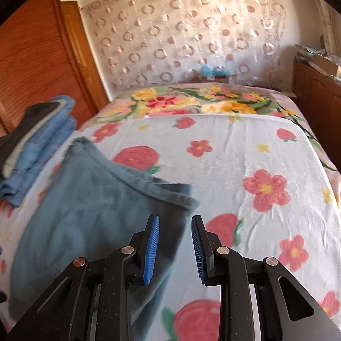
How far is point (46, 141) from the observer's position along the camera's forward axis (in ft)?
0.95

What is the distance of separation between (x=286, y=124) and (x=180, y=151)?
23.6 centimetres

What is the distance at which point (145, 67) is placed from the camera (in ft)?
5.65

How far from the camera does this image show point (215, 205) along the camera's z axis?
19.9 centimetres

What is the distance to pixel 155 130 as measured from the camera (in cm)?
33.3

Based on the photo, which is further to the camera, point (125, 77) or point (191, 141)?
point (125, 77)

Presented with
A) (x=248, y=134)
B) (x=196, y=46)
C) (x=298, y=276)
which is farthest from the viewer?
(x=196, y=46)

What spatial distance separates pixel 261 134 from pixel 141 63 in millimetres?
1964

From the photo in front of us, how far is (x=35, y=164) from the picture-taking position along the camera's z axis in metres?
0.27

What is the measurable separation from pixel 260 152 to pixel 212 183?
103 mm

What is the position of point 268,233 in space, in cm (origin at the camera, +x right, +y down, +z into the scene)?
(11.4, 7.2, 15.6)

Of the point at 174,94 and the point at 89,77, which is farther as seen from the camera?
the point at 89,77

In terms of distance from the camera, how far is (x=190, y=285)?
0.14 m

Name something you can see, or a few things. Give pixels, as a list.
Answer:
- wooden wardrobe [18,78]
- pants [92,210]

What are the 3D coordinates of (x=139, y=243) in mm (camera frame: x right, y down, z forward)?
(-18, 41, 85)

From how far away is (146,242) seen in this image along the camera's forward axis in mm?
83

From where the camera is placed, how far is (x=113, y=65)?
5.722 ft

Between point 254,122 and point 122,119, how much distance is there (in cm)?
86.9
